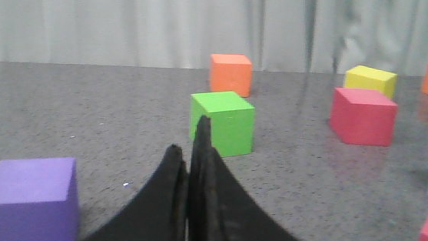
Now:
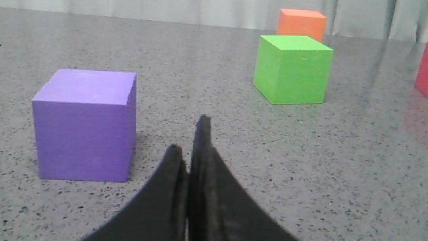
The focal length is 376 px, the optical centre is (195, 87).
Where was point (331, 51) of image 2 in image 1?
[252, 109]
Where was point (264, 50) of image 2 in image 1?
[196, 108]
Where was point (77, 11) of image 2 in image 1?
[14, 60]
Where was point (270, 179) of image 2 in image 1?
out of view
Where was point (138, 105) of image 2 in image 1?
[80, 174]
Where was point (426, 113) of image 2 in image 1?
[336, 155]
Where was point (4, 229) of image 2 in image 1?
out of view
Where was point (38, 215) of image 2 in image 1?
out of view
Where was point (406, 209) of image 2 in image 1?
out of view
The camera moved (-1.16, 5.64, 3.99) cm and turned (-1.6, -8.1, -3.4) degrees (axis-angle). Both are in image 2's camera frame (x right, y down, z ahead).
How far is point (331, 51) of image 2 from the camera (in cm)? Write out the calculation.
In image 1: (252, 109)
Lens distortion: small
Without the rotation = (252, 109) rotated by (1.6, 8.1, 3.4) degrees = (307, 104)
Parallax in y = 104 - 51 = 53 px
Pixels from centre = 104 - 87 = 17 px
Depth = (focal length · move down - pixels from centre · move ahead) / parallax = (376 · 5.64 - 17 · 3.99) / 53 = (2120.64 - 67.83) / 53 = 2052.81 / 53 = 38.7 cm
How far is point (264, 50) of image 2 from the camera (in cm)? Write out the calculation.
In image 1: (196, 108)
Lens distortion: small
Without the rotation = (196, 108) rotated by (1.6, 8.1, 3.4) degrees = (249, 99)
Parallax in y = 99 - 50 = 49 px
Pixels from centre = 99 - 87 = 12 px
Depth = (focal length · move down - pixels from centre · move ahead) / parallax = (376 · 5.64 - 12 · 3.99) / 49 = (2120.64 - 47.88) / 49 = 2072.76 / 49 = 42.3 cm
